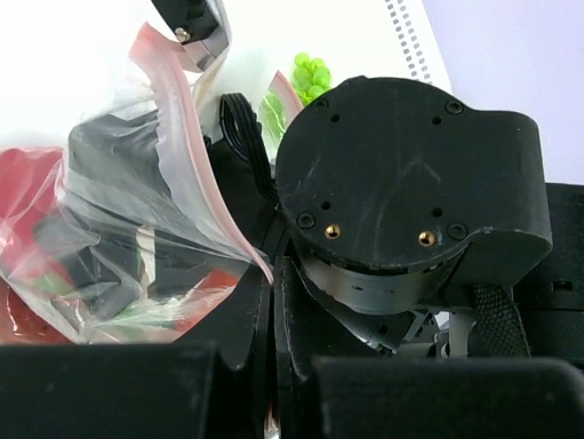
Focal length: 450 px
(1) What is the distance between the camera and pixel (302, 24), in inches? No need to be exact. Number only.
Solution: 23
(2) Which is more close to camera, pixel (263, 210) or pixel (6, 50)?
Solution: pixel (263, 210)
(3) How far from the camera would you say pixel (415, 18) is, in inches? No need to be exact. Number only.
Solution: 22
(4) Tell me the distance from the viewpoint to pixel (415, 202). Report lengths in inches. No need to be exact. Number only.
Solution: 5
